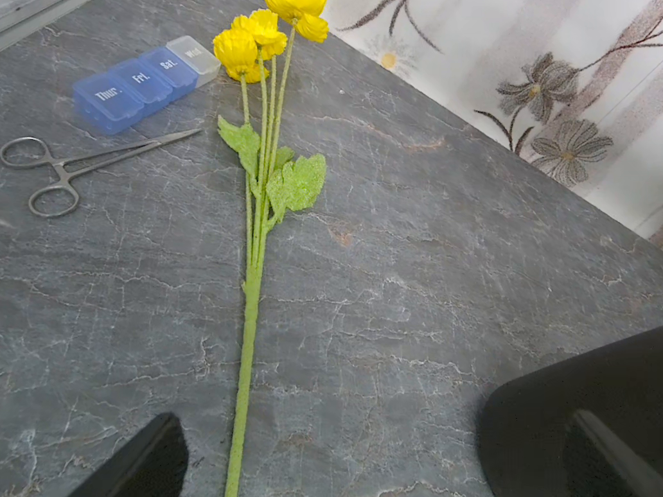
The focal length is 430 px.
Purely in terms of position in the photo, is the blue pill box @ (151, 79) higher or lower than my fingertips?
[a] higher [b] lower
a
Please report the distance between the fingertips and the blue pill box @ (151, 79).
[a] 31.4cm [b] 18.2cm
a
